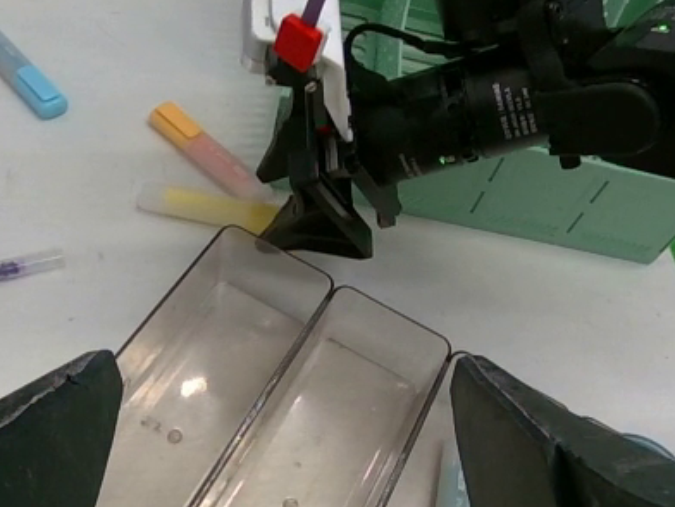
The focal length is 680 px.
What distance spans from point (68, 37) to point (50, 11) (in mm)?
38

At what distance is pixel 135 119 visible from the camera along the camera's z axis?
1.760ft

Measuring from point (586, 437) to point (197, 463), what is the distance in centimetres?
32.5

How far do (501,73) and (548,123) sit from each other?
1.45 inches

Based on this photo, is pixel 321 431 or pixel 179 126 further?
pixel 179 126

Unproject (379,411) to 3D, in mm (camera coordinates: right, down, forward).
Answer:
(27, 101, 430)

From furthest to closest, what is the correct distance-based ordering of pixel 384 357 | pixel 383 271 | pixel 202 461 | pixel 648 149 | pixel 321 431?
pixel 383 271
pixel 384 357
pixel 321 431
pixel 202 461
pixel 648 149

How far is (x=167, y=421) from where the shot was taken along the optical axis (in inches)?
15.50

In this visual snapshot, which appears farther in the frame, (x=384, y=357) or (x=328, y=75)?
(x=384, y=357)

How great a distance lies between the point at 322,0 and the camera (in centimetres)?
30.8

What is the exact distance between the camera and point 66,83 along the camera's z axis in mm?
544

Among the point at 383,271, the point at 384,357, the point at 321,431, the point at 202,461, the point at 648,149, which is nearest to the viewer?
the point at 648,149

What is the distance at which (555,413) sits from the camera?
106 mm

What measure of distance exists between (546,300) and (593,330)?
4.0cm

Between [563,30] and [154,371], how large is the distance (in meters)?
0.294

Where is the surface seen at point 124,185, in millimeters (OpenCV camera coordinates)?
(-156, -50, 494)

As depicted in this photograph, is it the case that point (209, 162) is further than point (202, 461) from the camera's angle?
Yes

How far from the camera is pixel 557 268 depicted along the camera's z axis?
53.9 cm

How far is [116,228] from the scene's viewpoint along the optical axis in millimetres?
470

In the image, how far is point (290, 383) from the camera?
1.400 ft

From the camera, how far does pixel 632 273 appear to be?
55.4 cm

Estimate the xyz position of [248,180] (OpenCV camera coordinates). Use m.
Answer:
(-0.067, -0.055, 0.512)

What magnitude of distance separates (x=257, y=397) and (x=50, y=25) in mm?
385
